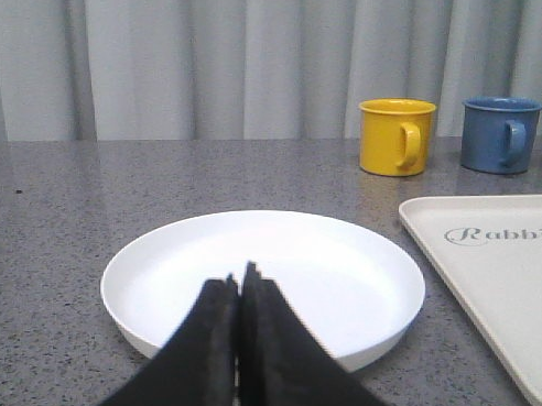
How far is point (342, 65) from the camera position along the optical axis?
703 millimetres

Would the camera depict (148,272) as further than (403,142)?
No

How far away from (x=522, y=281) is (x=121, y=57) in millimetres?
534

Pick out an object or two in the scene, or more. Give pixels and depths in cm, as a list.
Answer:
- tray [528,286]: 34.1 cm
- white plate [329,274]: 36.0 cm

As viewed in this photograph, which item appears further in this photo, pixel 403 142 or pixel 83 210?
pixel 403 142

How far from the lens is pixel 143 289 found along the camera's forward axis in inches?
13.11

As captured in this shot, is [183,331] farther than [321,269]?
No

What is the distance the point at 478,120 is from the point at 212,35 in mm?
338

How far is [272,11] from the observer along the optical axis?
2.190 ft

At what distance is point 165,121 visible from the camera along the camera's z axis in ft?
2.342

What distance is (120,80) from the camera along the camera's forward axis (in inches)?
27.21

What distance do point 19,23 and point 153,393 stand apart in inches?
27.81

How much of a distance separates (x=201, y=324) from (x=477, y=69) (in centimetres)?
68.7

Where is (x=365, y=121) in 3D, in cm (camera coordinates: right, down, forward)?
(9.7, -8.4, 56.5)

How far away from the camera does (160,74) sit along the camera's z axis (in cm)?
69.1

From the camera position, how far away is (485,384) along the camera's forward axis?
0.258m

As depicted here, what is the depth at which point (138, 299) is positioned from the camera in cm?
32.1

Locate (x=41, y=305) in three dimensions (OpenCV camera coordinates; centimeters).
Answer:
(-13.9, 6.2, 32.2)
